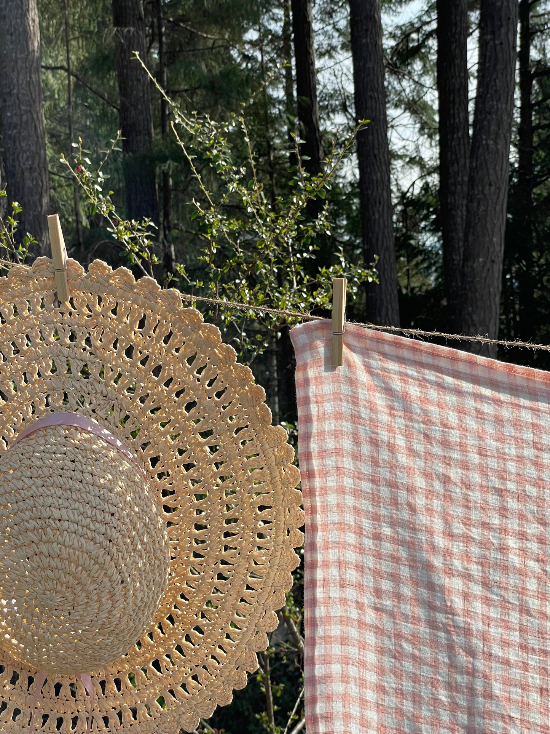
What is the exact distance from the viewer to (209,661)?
1.11m

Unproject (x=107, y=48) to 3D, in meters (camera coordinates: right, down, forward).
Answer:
(-1.02, -1.93, 4.27)

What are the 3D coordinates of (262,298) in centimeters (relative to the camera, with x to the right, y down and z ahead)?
(-4, -20, 206)

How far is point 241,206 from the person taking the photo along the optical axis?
4266 mm

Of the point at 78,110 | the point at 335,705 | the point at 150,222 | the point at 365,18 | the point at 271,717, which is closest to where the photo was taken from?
the point at 335,705

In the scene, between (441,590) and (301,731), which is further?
(301,731)

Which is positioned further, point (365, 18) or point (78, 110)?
point (78, 110)

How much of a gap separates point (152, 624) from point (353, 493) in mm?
398

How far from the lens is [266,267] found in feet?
7.36

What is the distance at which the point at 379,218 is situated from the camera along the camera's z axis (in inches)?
140

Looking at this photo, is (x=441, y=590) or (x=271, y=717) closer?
(x=441, y=590)

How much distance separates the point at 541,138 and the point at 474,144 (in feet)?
7.51

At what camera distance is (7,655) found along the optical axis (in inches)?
43.7

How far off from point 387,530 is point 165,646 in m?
0.41

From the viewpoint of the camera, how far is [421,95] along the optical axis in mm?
4879

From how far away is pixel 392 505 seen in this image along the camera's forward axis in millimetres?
1031

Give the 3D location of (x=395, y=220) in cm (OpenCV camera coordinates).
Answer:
(82, -100, 480)

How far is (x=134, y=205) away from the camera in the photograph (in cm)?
378

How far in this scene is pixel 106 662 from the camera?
103 cm

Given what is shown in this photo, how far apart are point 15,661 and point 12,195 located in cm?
189

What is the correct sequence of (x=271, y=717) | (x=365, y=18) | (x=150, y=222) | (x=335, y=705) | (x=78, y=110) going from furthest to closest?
(x=78, y=110) → (x=365, y=18) → (x=271, y=717) → (x=150, y=222) → (x=335, y=705)

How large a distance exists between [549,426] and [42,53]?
441 cm

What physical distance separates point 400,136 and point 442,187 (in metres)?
1.26
